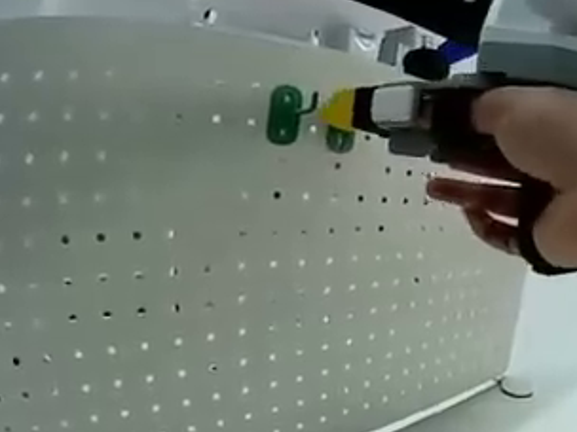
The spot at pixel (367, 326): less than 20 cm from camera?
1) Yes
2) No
2
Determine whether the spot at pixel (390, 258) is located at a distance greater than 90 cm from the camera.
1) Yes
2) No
2
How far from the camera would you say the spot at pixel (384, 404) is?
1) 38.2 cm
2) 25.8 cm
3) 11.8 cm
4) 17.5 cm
1
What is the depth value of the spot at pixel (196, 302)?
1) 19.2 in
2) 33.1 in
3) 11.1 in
3
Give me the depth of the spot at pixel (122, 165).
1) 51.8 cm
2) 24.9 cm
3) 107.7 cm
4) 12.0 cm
2
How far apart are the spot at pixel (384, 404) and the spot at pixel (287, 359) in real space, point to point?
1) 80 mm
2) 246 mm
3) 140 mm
3
